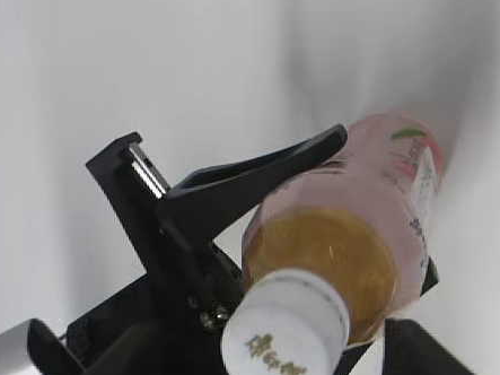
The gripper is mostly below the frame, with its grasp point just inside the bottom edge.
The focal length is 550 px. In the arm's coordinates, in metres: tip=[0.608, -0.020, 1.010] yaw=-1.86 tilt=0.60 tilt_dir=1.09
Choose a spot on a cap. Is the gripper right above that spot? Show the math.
Cap: at (287, 337)
Spot straight below the gripper: (272, 360)
Gap right in the image ≈ 0.008 m
Gap up in the image ≈ 0.011 m
Image right, in the arm's axes = (cos(yaw), sin(yaw)) = (cos(-1.86), sin(-1.86)) = (-0.285, -0.958)
Image up, in the arm's axes = (-sin(yaw), cos(yaw)) = (0.958, -0.285)
Move = gap right × image right + gap up × image up = 0.008 × (-0.285, -0.958) + 0.011 × (0.958, -0.285) = (0.008, -0.011) m
New position = tip + move = (0.608, -0.020) + (0.008, -0.011) = (0.616, -0.031) m
Length of the move = √(0.008² + (-0.011)²) = 0.014 m
Lined up (within 0.02 m)? 0.014 < 0.02, so yes
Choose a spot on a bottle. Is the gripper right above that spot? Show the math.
Bottle: at (365, 235)
Spot straight below the gripper: (272, 360)
Gap right in the image ≈ 0.006 m
Gap up in the image ≈ 0.021 m
Image right, in the arm's axes = (cos(yaw), sin(yaw)) = (cos(-1.86), sin(-1.86)) = (-0.285, -0.958)
Image up, in the arm's axes = (-sin(yaw), cos(yaw)) = (0.958, -0.285)
Move = gap right × image right + gap up × image up = 0.006 × (-0.285, -0.958) + 0.021 × (0.958, -0.285) = (0.018, -0.012) m
New position = tip + move = (0.608, -0.020) + (0.018, -0.012) = (0.626, -0.032) m
Length of the move = √(0.018² + (-0.012)²) = 0.022 m
Lined up (within 0.02 m)? 0.022 ≥ 0.02, so no
